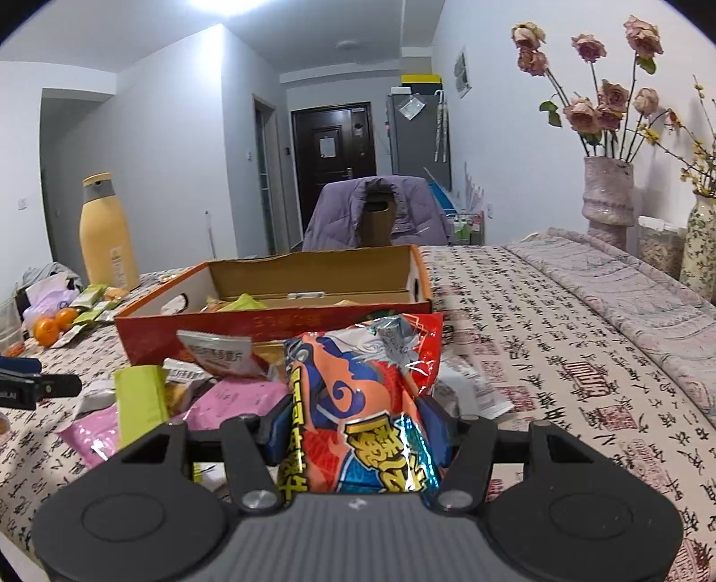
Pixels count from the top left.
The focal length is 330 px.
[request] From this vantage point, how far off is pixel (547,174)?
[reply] about 104.8 centimetres
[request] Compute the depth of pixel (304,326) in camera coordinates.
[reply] about 26.6 centimetres
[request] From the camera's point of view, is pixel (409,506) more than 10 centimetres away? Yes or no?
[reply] no
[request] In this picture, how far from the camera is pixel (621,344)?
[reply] about 28.8 centimetres
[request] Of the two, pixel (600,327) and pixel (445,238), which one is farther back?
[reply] pixel (445,238)
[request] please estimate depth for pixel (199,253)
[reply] about 284.0 centimetres
